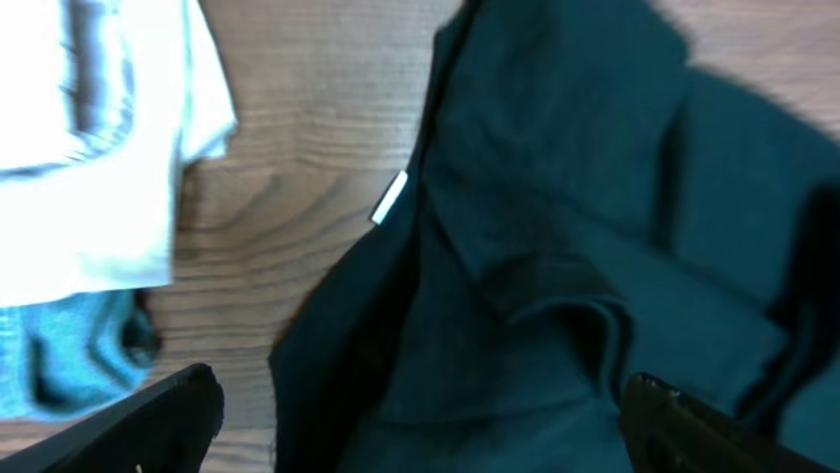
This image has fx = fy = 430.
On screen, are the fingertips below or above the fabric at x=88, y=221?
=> below
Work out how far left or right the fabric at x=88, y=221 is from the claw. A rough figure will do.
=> 12 centimeters to the left
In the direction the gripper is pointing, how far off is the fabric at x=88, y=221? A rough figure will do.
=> 7 centimeters
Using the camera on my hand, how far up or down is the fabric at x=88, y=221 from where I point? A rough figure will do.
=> 1 centimeter up
